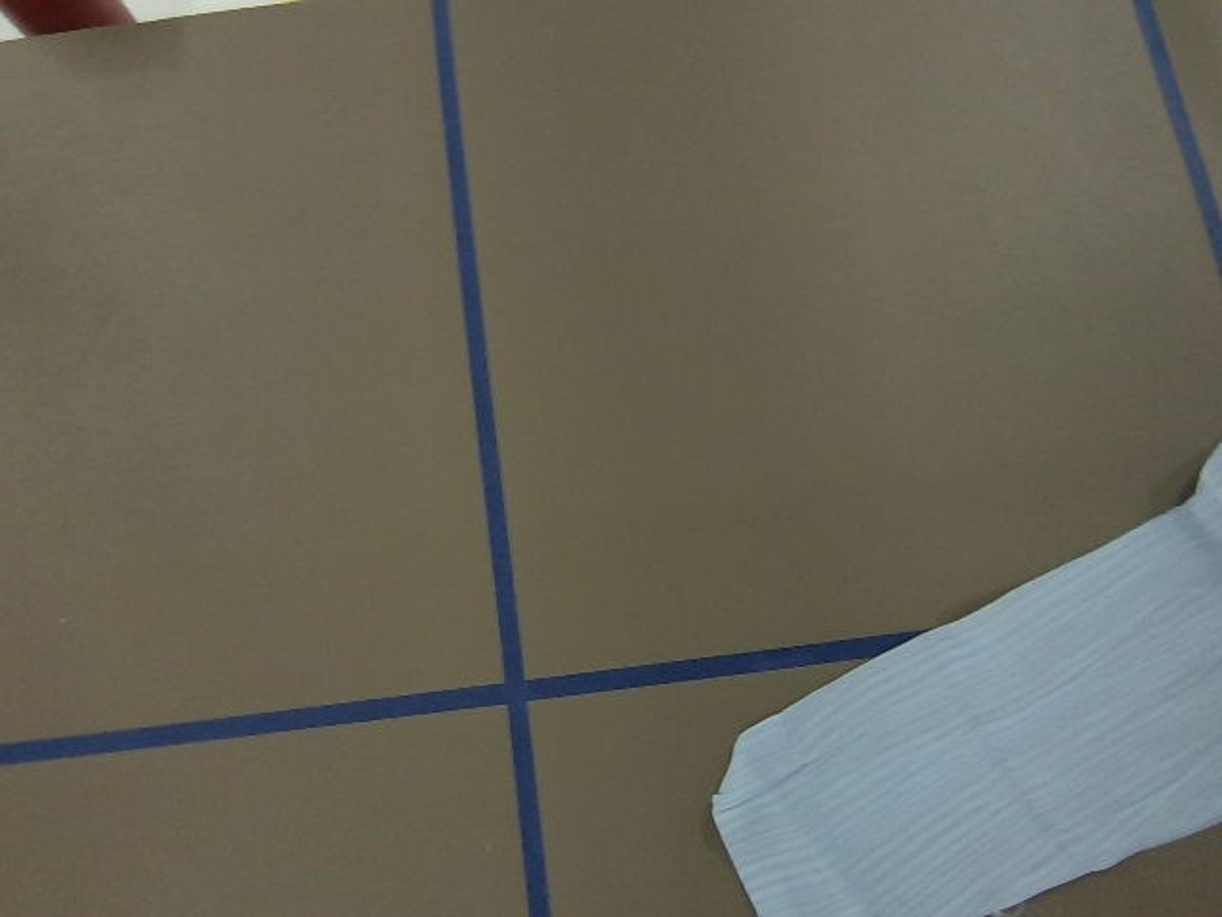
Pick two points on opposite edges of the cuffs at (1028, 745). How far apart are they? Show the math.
Physical size ≈ 12.5 cm
Opposite edges: (954, 623), (1102, 868)
Apparent size = √((1102 − 954)² + (868 − 623)²) = 286 px
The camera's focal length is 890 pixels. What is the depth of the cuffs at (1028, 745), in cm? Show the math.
Distance from the camera = focal length × physical size ÷ apparent size = 890 × 12.5 ÷ 286 = 38.9 cm
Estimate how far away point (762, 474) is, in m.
0.439
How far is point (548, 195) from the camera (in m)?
0.469
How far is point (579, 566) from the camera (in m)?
0.432
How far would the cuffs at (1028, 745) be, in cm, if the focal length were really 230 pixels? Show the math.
Distance from the camera = focal length × physical size ÷ apparent size = 230 × 12.5 ÷ 286 = 10.1 cm
